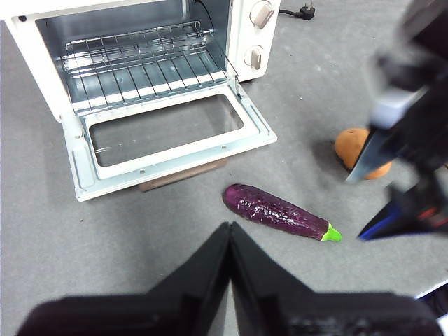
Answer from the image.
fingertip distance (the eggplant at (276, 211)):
32.0 cm.
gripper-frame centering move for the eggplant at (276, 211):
6.4 cm right and 13.7 cm down.
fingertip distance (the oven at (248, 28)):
44.3 cm.
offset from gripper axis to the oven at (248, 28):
2.8 cm right and 10.1 cm up.
